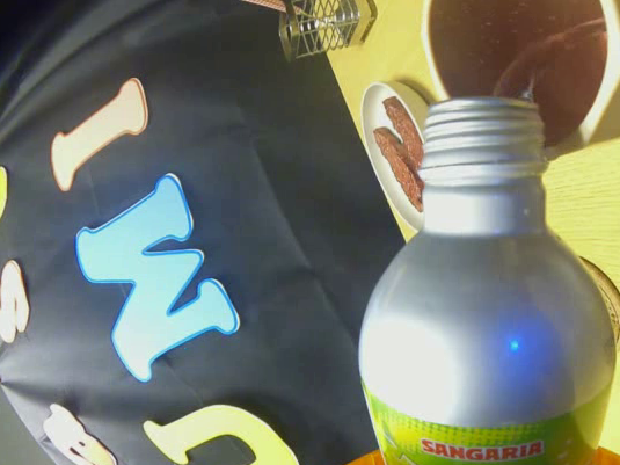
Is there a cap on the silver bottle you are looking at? No, the bottle's threaded neck has no cap on it.
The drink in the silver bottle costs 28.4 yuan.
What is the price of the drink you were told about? 28.4 yuan
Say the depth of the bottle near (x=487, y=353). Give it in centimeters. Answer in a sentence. Its depth is about 6.1 centimeters.
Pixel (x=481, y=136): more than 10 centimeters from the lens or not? No
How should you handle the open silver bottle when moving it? Grip its body gently and keep it upright
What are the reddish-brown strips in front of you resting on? A small white dish
